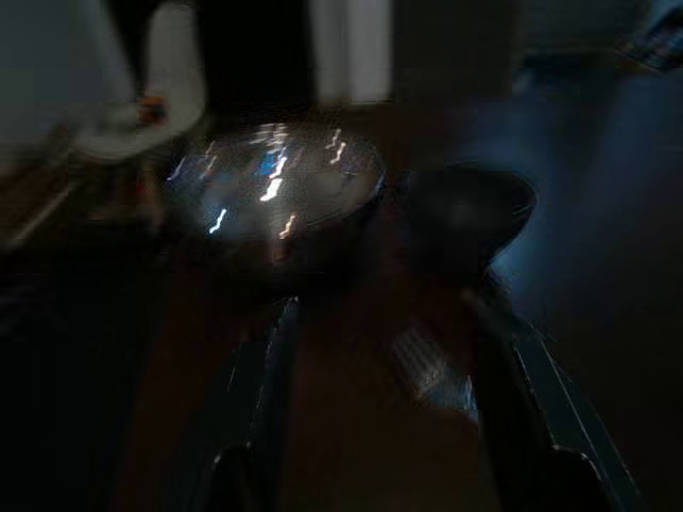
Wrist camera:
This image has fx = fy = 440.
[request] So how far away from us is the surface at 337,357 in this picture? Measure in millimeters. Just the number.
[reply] 288
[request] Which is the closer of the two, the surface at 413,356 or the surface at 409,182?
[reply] surface at 413,356
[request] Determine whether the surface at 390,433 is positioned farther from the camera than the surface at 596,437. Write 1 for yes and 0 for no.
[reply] 1
